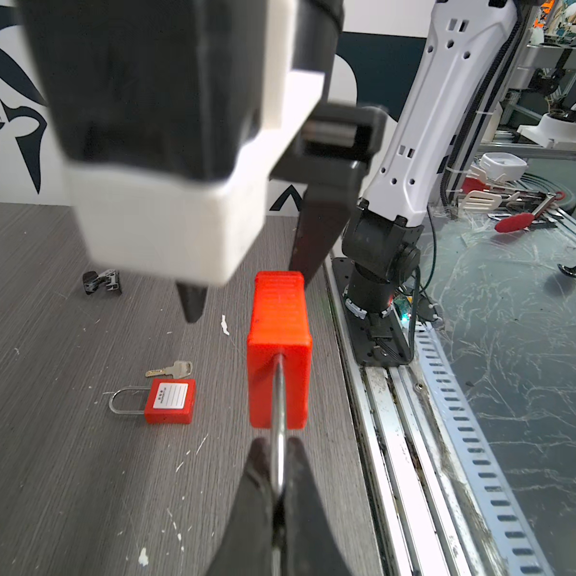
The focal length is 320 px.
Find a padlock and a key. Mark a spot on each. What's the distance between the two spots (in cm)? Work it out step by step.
Padlock: at (171, 401), depth ≈ 33.1 cm
Key: at (180, 368), depth ≈ 38.1 cm
Difference across the image ≈ 1.8 cm
Depth difference = 38.1 − 33.1 = 5.0 cm
Distance = √(difference across the image² + depth difference²) = √(1.8² + 5.0²) = 5.3 cm
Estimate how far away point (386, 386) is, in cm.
38.3
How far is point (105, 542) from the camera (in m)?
0.26
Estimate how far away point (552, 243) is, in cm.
62.7
